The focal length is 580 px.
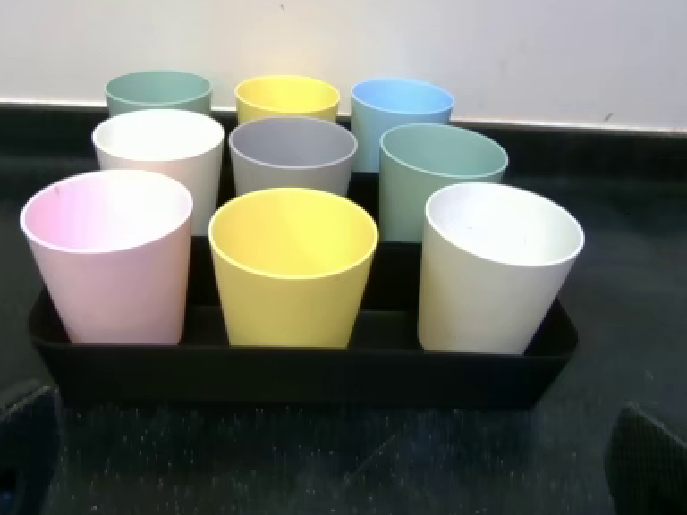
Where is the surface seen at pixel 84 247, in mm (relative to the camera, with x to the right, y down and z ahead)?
(-124, -5, 270)

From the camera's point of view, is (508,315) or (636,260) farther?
(636,260)

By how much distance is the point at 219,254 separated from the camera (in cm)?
24.2

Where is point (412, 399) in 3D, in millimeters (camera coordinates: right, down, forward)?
(33, 69, 284)

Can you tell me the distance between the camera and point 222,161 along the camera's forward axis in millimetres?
365

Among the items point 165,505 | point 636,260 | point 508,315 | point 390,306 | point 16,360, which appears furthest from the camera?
point 636,260

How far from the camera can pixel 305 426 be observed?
276mm

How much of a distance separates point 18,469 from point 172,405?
0.656ft

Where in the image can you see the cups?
[294,263]

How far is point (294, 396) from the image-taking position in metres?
0.28

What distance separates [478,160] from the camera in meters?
0.36

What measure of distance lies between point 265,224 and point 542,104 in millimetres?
310

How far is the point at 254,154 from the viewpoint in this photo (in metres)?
0.35

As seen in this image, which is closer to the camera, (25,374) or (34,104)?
(25,374)

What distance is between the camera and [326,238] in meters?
0.29

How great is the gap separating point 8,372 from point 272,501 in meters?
0.15

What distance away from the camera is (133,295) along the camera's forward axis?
0.808 feet

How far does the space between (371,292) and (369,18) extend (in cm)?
22.3
